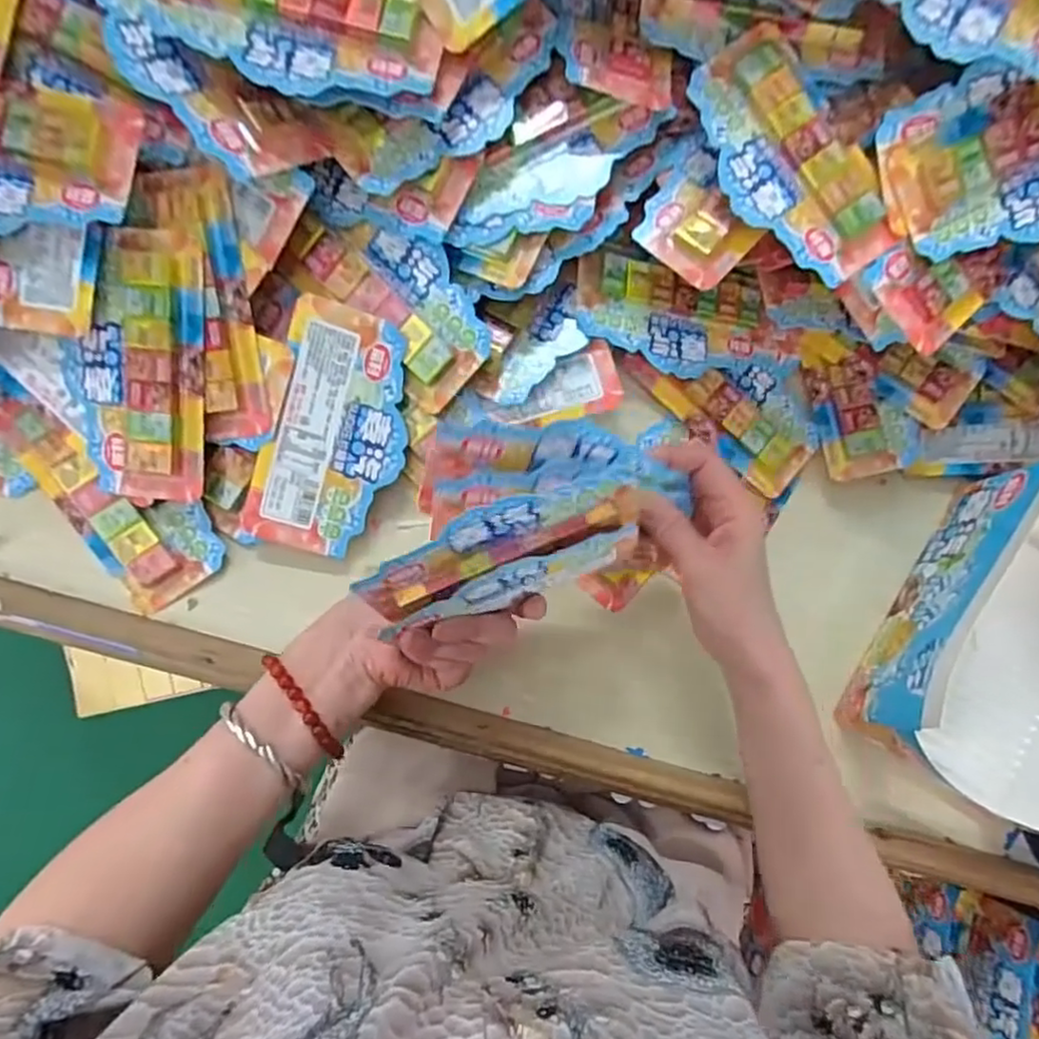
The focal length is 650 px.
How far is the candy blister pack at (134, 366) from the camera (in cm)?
37.3
